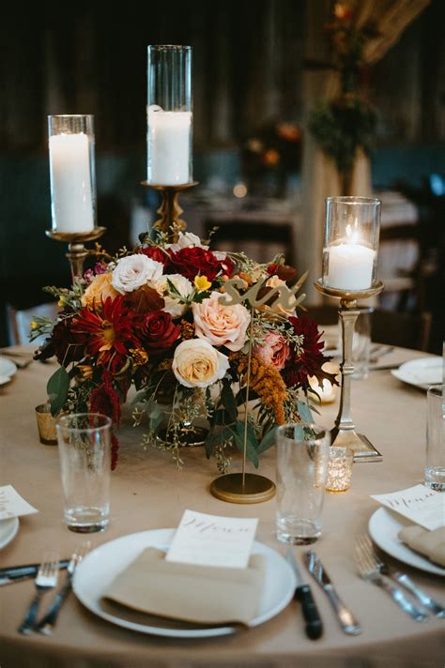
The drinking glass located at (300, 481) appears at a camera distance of 1.59 meters.
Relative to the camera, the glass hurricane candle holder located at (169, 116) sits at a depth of 2.29 meters.
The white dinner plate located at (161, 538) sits 1.59 meters from the camera.
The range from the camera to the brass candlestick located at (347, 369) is 1.90 meters.
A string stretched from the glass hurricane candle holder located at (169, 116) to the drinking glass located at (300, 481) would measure 0.92 meters.
